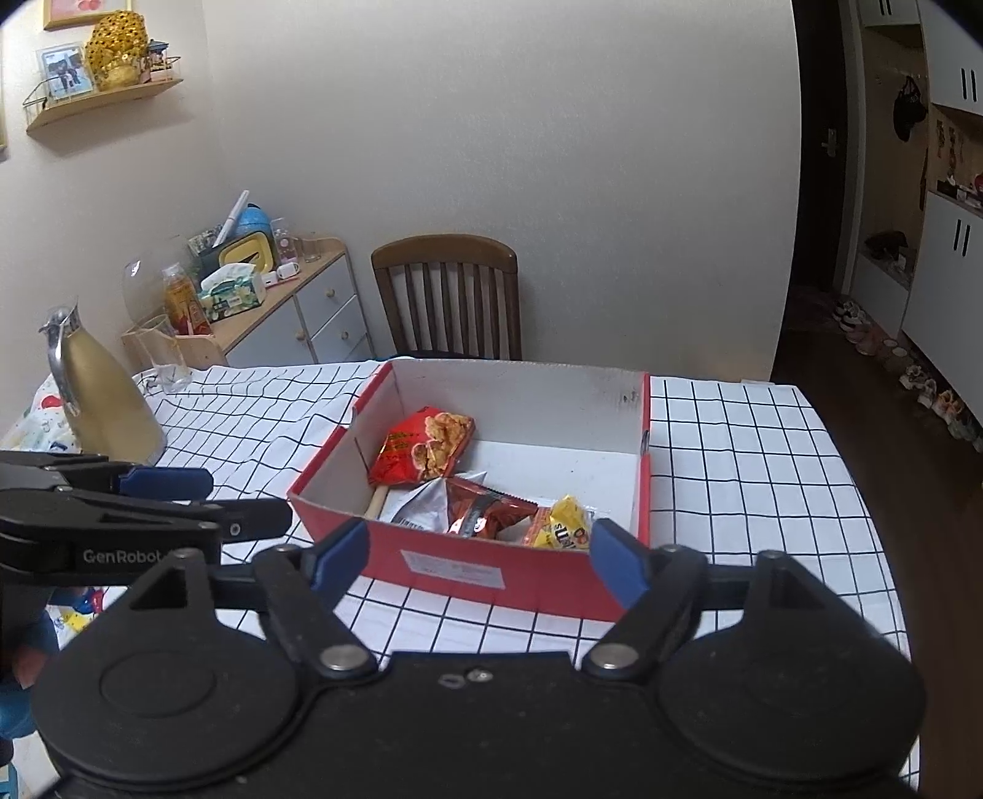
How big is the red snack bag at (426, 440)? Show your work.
True span ≈ 9.1 cm
Endpoints: (404, 486), (442, 410)
Apparent span = √((442 - 404)² + (486 - 410)²) = 85 px
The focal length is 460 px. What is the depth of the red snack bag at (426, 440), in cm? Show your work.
Distance = focal length · true span / apparent span = 460 · 9.1 / 85 = 49.2 cm
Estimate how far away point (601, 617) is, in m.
0.339
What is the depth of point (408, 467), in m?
0.470
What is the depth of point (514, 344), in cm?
123.2
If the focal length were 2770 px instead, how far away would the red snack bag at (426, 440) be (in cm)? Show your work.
Distance = focal length · true span / apparent span = 2770 · 9.1 / 85 = 296.6 cm
